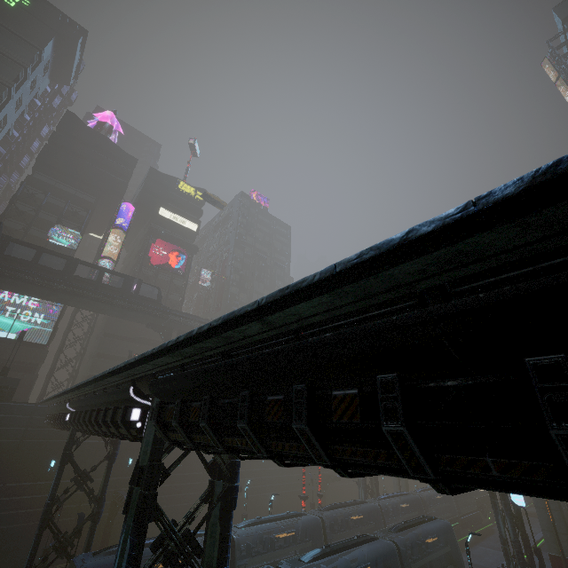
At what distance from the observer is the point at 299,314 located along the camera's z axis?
411 cm

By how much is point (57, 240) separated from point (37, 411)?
78.0 ft

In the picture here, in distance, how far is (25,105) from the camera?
5578cm

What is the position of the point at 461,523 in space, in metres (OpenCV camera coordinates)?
(22.07, 29.66, 35.22)

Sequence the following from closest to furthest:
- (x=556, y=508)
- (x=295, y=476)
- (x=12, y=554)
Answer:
(x=12, y=554)
(x=556, y=508)
(x=295, y=476)

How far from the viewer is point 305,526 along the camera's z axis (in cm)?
2277

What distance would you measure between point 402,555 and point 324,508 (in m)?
7.97

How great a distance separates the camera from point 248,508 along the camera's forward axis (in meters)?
36.1

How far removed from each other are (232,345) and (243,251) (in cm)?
5842

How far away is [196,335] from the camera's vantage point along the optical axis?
5.21 metres

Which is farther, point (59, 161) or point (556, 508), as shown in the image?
point (59, 161)

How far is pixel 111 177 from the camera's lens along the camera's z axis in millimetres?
48906

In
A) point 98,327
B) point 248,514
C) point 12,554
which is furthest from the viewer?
point 98,327

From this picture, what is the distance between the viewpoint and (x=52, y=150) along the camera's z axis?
144 ft

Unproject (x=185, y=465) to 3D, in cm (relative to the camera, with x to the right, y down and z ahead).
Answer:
(-1141, 2093, 3275)

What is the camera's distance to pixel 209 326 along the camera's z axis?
452 cm

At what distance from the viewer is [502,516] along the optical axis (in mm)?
24234

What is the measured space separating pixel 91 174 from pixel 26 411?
3745 cm

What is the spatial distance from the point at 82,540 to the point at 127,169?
53.4 meters

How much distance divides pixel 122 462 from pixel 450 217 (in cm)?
3725

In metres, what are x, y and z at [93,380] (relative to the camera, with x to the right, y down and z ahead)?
(-7.39, 3.74, 11.03)

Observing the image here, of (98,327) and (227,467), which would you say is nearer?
(227,467)

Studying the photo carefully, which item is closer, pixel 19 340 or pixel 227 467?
pixel 227 467
